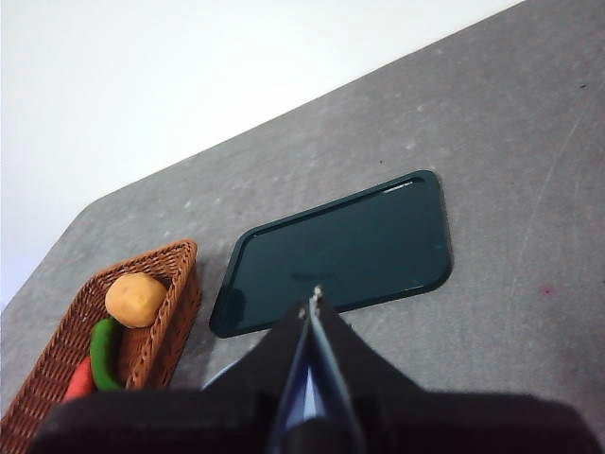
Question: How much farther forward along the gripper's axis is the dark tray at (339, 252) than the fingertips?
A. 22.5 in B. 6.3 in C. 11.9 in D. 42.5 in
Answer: C.

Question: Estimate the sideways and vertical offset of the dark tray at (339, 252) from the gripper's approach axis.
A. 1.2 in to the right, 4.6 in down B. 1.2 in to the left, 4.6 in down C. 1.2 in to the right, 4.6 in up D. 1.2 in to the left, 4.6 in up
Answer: A.

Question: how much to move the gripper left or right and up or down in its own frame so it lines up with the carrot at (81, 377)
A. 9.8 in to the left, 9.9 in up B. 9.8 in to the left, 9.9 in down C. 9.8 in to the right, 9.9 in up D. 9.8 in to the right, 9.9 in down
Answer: B.

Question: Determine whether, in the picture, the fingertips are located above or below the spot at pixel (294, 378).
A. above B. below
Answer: A.

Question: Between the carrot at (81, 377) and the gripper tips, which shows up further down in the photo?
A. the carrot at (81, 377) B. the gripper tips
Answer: A.

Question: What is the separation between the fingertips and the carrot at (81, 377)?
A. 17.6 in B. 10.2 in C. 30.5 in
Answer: A.

